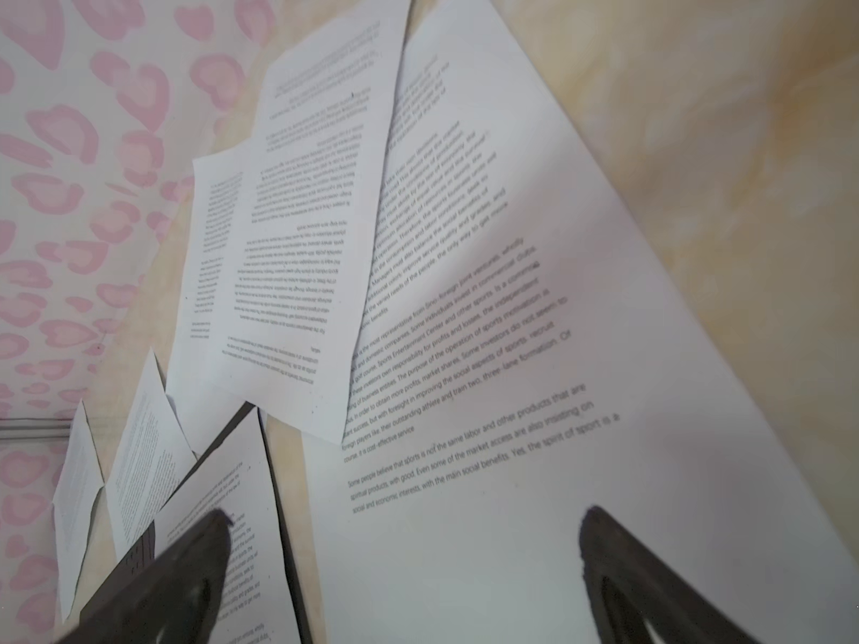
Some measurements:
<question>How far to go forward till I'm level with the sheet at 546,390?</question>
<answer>2.1 inches.</answer>
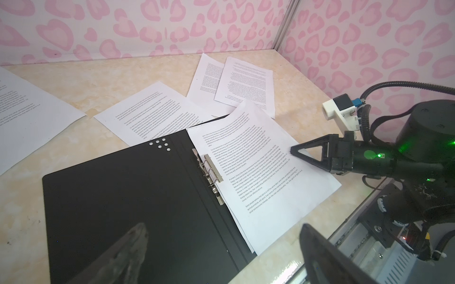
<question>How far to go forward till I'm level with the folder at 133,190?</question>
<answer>6.9 inches.</answer>
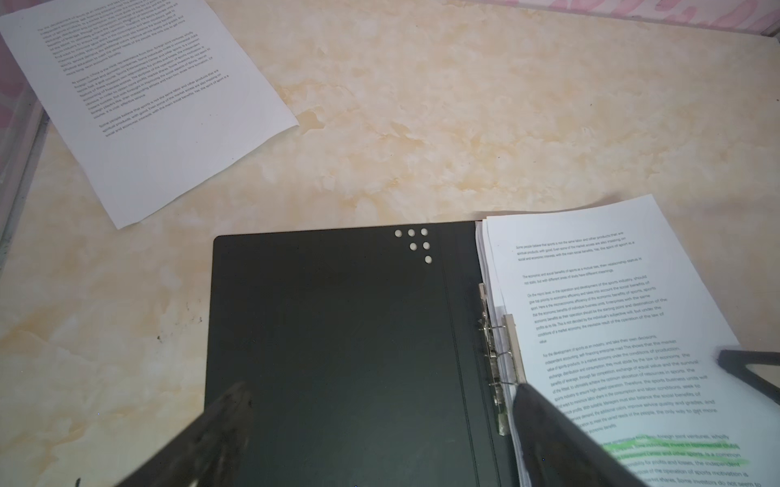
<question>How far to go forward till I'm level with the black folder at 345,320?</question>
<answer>5.8 inches.</answer>
